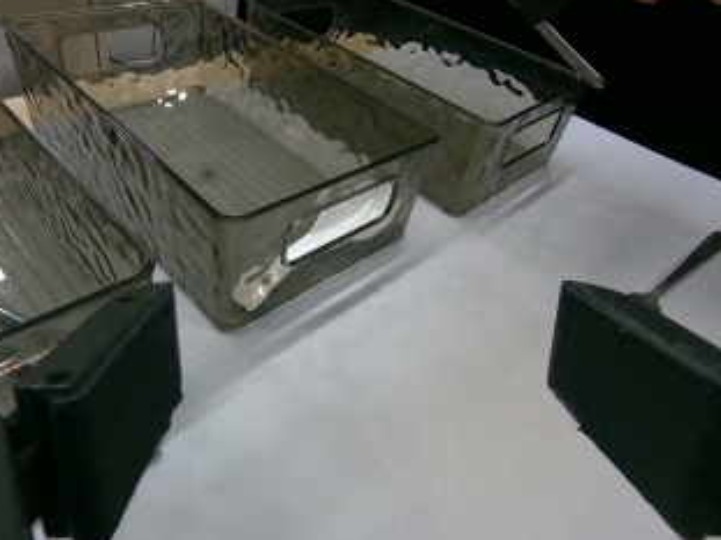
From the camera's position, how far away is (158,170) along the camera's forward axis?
23.4cm

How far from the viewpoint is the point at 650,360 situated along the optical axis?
0.251 feet

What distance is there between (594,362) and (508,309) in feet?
0.760

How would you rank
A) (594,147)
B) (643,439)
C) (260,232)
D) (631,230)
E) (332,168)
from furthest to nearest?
(594,147)
(631,230)
(332,168)
(260,232)
(643,439)

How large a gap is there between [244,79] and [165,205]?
205mm

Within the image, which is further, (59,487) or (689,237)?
(689,237)

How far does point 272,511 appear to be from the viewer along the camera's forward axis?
0.199m

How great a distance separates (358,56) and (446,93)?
0.528ft

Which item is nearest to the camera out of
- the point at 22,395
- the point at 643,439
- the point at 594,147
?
the point at 22,395

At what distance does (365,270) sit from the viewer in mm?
316

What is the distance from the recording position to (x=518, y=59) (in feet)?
1.472

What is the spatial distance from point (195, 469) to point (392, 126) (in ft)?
0.742

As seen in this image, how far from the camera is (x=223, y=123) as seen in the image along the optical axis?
41.0 cm

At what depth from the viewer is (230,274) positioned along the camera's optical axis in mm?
231

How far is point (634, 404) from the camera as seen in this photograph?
0.080 metres

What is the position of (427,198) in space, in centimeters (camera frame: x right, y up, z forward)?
(5.0, 5.4, 38.6)

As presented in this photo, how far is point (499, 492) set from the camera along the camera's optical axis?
0.738 ft

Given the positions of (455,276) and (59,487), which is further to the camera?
(455,276)

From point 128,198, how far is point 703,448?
0.917 feet

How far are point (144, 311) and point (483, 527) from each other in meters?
0.188

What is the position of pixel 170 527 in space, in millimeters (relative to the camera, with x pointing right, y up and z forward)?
(-73, -99, 187)

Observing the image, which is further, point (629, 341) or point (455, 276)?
point (455, 276)

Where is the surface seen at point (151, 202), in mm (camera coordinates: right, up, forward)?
(-109, 35, 256)
